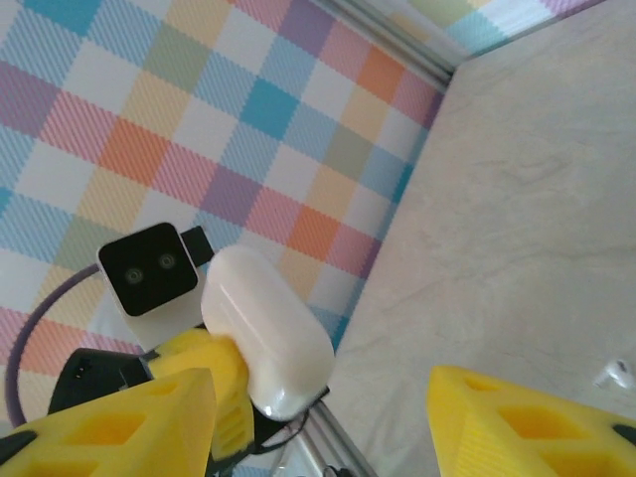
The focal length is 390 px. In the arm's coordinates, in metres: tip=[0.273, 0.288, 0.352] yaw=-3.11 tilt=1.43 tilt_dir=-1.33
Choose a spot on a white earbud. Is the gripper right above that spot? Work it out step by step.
White earbud: pixel (615, 373)
Where the gripper would land: right of the image
Offset right in the image ~ -0.041 m
Offset up in the image ~ 0.127 m
Image right, in the arm's axes = (cos(yaw), sin(yaw)) = (cos(-3.11), sin(-3.11)) = (-1.000, -0.032)
Image up, in the arm's axes = (-sin(yaw), cos(yaw)) = (0.032, -1.000)
Move = offset right * image right + offset up * image up = -0.041 * (-1.000, -0.032) + 0.127 * (0.032, -1.000) = (0.045, -0.126) m
Goal = tip + move = (0.273, 0.288) + (0.045, -0.126) = (0.318, 0.162) m
Length of the move = sqrt(0.045**2 + (-0.126)**2) = 0.134 m
Lined up (within 0.02 m)? 0.134 >= 0.02, so no
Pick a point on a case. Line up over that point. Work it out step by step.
Case: pixel (268, 328)
Where the gripper would land: right of the image
Offset right in the image ~ -0.019 m
Offset up in the image ~ 0.027 m
Image right, in the arm's axes = (cos(yaw), sin(yaw)) = (cos(-3.11), sin(-3.11)) = (-1.000, -0.032)
Image up, in the arm's axes = (-sin(yaw), cos(yaw)) = (0.032, -1.000)
Move = offset right * image right + offset up * image up = -0.019 * (-1.000, -0.032) + 0.027 * (0.032, -1.000) = (0.020, -0.026) m
Goal = tip + move = (0.273, 0.288) + (0.020, -0.026) = (0.293, 0.262) m
Length of the move = sqrt(0.020**2 + (-0.026)**2) = 0.033 m
Lined up before moving (within 0.02 m)? 0.033 >= 0.02, so no
